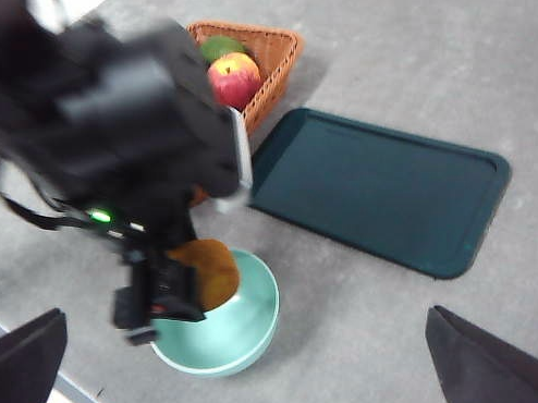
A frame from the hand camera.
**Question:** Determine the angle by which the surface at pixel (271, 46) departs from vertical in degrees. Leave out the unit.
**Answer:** 27

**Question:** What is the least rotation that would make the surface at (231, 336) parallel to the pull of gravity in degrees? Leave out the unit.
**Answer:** 81

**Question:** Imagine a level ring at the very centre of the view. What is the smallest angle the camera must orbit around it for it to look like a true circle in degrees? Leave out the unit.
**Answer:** 40

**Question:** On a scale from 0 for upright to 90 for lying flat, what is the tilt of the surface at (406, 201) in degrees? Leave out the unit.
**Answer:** 90

